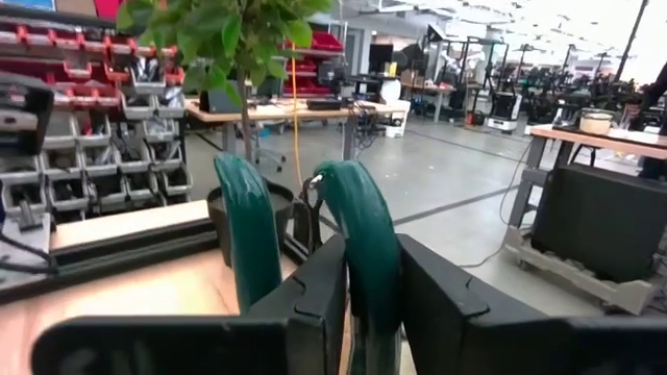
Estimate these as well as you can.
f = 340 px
[request] Which would a lidar pulse from the camera bounce back from later: the handle at (255,255) or the potted plant at (227,32)?
[A] the handle [B] the potted plant
[reply] B
[request] As the camera sees it, are both 'the gripper isn't left of the potted plant at (227,32)' and 'the potted plant at (227,32) isn't right of the gripper' true?
[A] no [B] yes
[reply] B
[request] If you stood behind the camera looking the way it points, which hand would be on the side of the potted plant at (227,32): right or left?
[A] right [B] left
[reply] B
